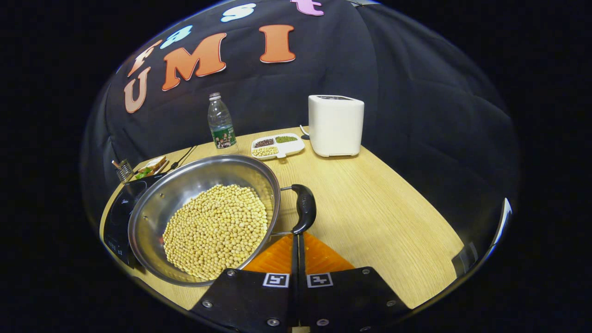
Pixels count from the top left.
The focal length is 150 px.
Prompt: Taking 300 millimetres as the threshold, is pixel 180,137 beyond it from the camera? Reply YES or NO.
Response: YES.

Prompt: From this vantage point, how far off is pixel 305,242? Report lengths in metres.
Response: 0.114 metres.

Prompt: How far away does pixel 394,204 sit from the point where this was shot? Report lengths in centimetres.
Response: 20.5 centimetres.

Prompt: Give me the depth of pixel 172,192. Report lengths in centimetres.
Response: 21.5 centimetres.

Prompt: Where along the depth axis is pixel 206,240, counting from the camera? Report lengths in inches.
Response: 6.5 inches.

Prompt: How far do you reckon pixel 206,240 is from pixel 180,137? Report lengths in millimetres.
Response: 635 millimetres.

